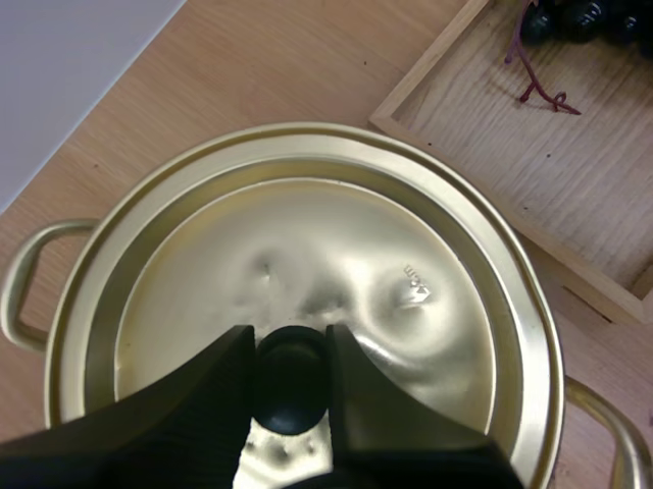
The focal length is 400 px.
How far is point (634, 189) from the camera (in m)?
0.199
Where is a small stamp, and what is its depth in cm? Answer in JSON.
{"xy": [417, 293], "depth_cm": 13.8}
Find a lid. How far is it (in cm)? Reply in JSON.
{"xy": [337, 256], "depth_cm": 14.1}
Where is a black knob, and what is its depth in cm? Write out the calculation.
Location: (293, 378)
Edge pixels: (290, 326), (290, 435)
Apparent size = 435 − 326 = 109 px
True size ≈ 3.2 cm
Distance = focal length × true size / apparent size = 400 × 3.2 / 109 = 11.7 cm
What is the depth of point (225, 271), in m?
0.143
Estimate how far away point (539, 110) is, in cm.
20.9
